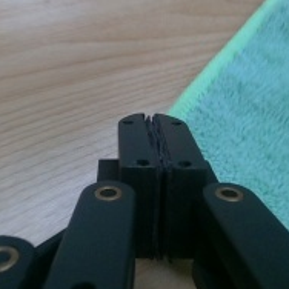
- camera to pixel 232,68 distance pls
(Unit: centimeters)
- Somewhere near 16 cm.
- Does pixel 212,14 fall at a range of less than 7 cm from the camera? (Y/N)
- N
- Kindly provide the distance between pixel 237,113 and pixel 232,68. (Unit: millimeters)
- Somewhere around 25 mm.
